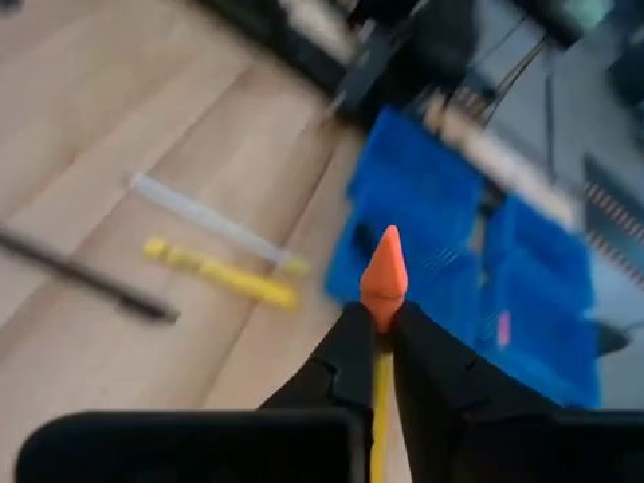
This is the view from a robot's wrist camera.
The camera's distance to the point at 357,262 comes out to 17.5 inches.
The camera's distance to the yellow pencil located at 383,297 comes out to 3.8 inches.
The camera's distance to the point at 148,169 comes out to 15.3 inches.
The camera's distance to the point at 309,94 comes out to 21.4 inches.
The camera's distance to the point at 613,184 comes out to 124.3 inches.
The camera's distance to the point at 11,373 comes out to 10.9 inches.
